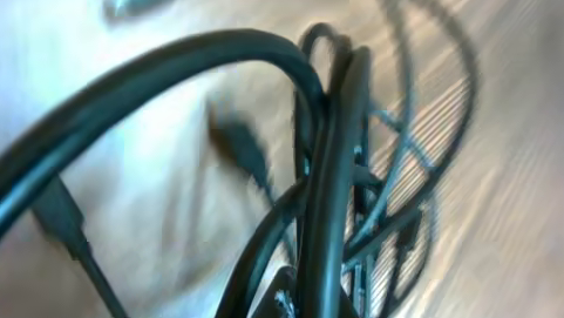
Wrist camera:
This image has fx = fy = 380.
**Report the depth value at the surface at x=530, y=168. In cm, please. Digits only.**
29.5

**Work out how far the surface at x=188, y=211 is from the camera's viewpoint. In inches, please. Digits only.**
6.7

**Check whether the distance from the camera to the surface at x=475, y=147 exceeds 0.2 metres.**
Yes

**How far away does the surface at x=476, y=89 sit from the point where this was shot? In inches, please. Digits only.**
10.5

